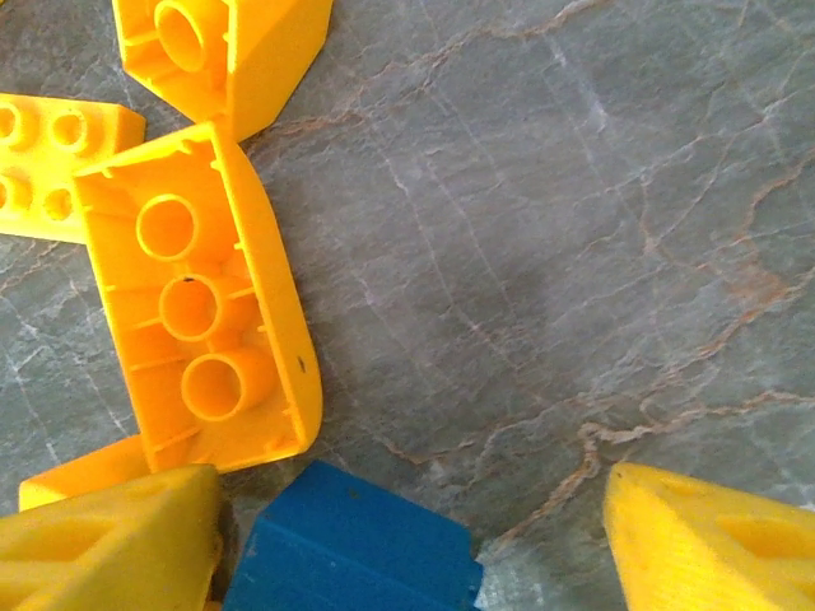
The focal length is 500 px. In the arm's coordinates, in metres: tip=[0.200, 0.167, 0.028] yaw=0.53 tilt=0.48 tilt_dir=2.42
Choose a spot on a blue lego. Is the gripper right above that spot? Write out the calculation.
Blue lego: at (358, 547)
Spot straight below the gripper: (426, 460)
Offset right in the picture ≈ -0.008 m
Offset up in the picture ≈ -0.008 m
Picture right, in the arm's axes = (cos(yaw), sin(yaw)) = (cos(0.53), sin(0.53)) = (0.863, 0.506)
Picture up, in the arm's axes = (-sin(yaw), cos(yaw)) = (-0.506, 0.863)
Move = offset right * picture right + offset up * picture up = -0.008 * (0.863, 0.506) + (-0.008) * (-0.506, 0.863) = (-0.003, -0.011) m
Target = tip + move = (0.200, 0.167) + (-0.003, -0.011) = (0.197, 0.156) m
Length of the move = sqrt((-0.003)^2 + (-0.011)^2) = 0.011 m
Lined up (within 0.02 m)? 0.011 < 0.02, so yes
